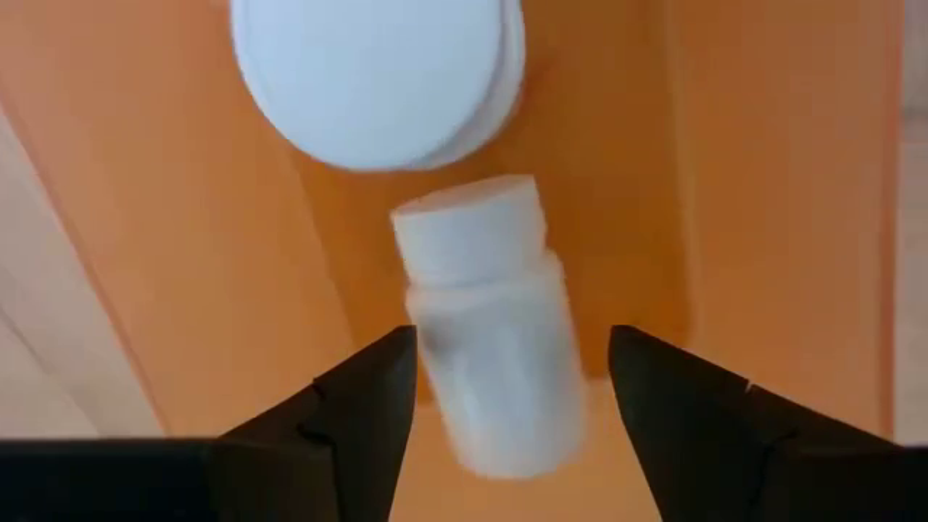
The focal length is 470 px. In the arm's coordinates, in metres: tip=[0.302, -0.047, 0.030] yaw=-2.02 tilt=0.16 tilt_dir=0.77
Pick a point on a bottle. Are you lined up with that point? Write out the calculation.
Bottle: pixel (493, 361)
Going straight down, the gripper lands at: (511, 343)
Gap right in the image ≈ -0.003 m
Gap up in the image ≈ 0.000 m
Image right, in the arm's axes = (cos(yaw), sin(yaw)) = (cos(-2.02), sin(-2.02)) = (-0.434, -0.901)
Image up, in the arm's axes = (-sin(yaw), cos(yaw)) = (0.901, -0.434)
Move = gap right × image right + gap up × image up = -0.003 × (-0.434, -0.901) + 0.000 × (0.901, -0.434) = (0.001, 0.003) m
New position = tip + move = (0.302, -0.047) + (0.001, 0.003) = (0.303, -0.044) m
Distance to move = √(0.001² + 0.003²) = 0.003 m
Lined up (within 0.02 m)? 0.003 < 0.02, so yes
